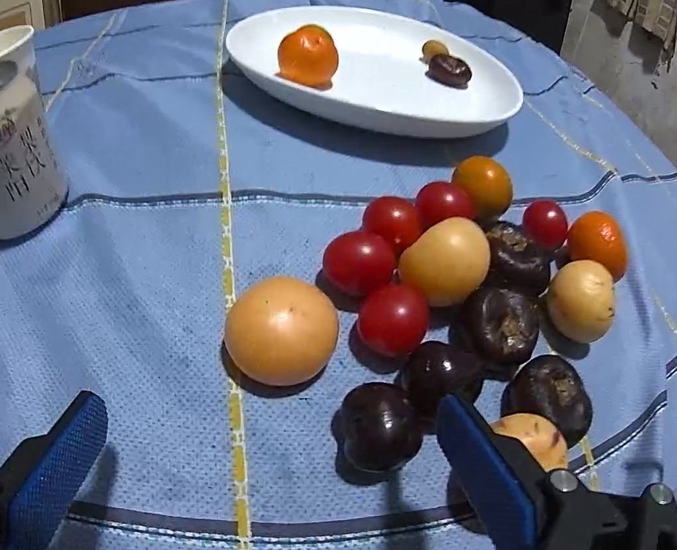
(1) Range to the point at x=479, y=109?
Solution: About 31.7 cm
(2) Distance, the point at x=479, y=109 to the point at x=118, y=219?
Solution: About 29.5 cm
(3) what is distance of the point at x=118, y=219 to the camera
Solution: About 19.3 cm
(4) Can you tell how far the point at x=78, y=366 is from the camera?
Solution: About 14.1 cm
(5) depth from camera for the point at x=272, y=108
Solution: About 27.7 cm
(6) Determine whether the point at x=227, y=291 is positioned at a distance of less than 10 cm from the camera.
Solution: No
